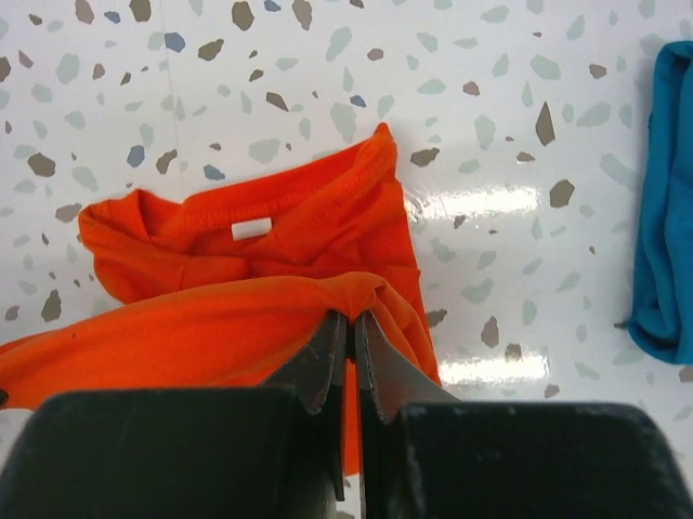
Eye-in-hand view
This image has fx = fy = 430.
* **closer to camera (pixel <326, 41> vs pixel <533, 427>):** pixel <533, 427>
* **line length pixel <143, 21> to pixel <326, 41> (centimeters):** 12.6
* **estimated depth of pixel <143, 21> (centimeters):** 28.5
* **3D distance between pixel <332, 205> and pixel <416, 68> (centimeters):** 10.6
